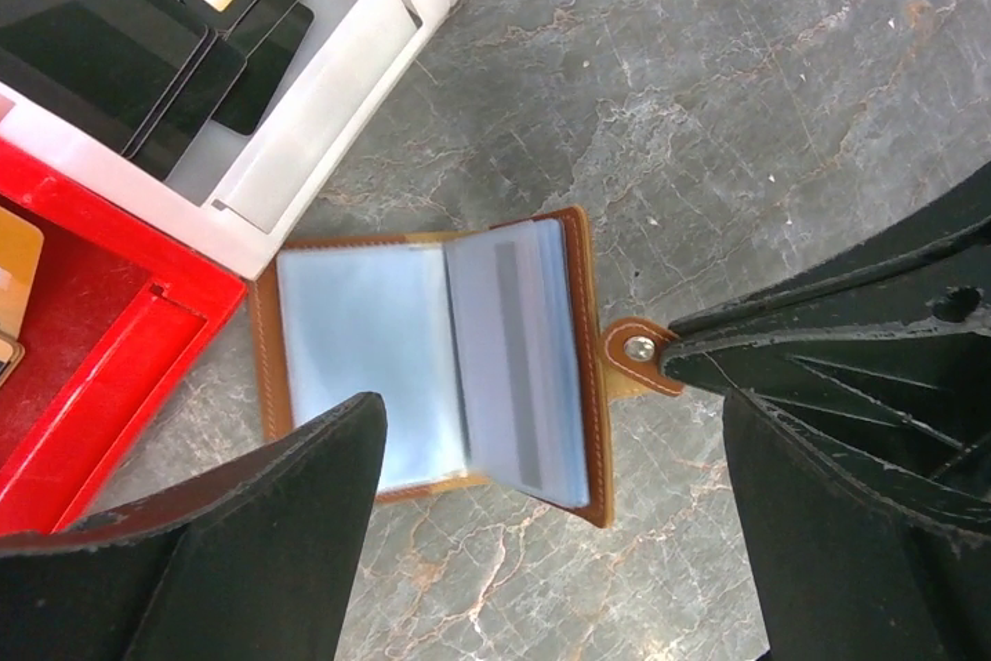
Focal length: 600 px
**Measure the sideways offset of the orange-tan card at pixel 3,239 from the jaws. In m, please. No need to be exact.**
Probably 0.16 m left.

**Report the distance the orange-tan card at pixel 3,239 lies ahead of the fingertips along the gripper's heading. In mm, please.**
Estimated 50 mm.

